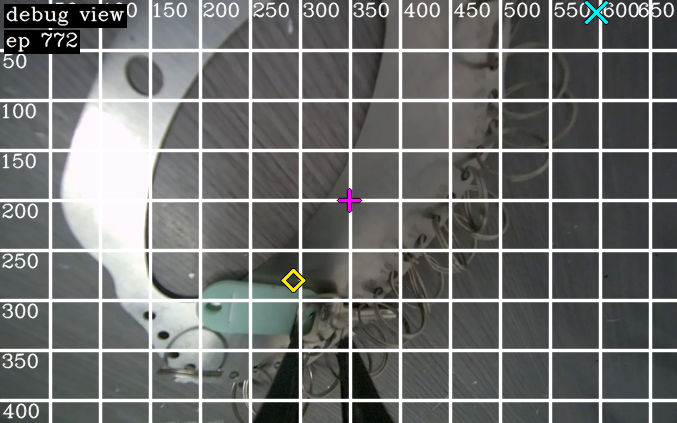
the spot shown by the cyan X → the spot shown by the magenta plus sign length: 11.0 centimeters
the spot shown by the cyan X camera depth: 8.7 centimeters
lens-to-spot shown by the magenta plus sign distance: 9.0 centimeters
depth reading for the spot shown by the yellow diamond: 9.6 centimeters
